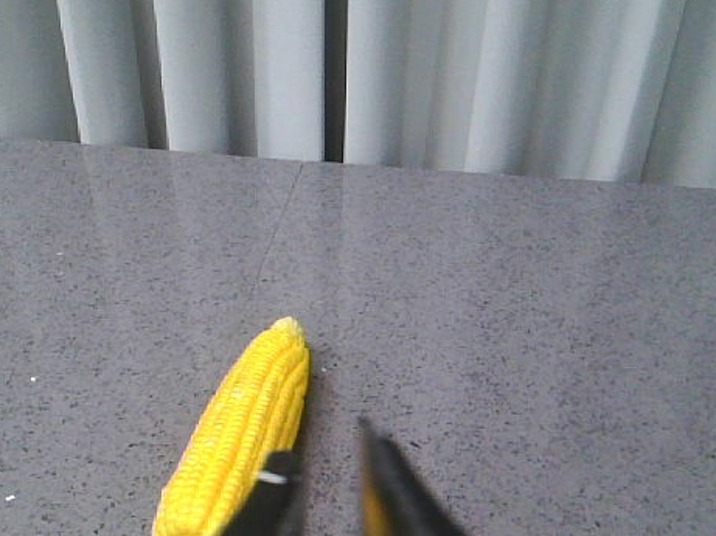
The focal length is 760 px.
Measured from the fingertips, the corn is 26.0 centimetres away.
